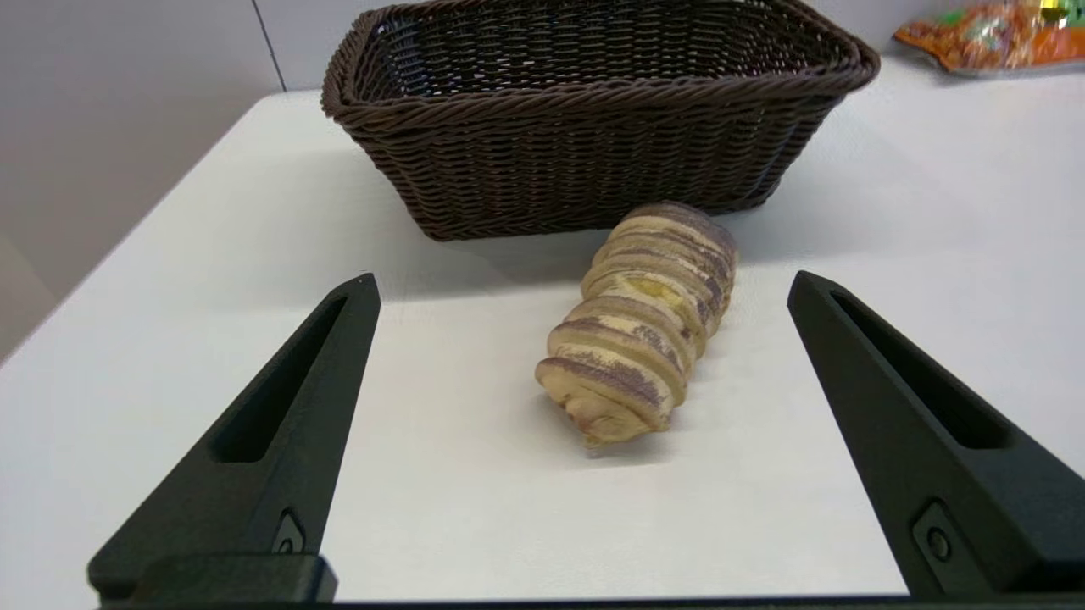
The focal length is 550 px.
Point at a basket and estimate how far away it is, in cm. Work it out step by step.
Position in the image: (544, 113)
Edges: (336, 120), (821, 120)
Apparent span = 821 − 336 = 485 px
Real span ≈ 25.4 cm
Distance from the camera = focal length × real span ÷ apparent span = 550 × 25.4 ÷ 485 = 28.8 cm
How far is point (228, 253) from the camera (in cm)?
36.0
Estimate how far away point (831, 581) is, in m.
0.19
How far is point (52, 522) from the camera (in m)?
0.22
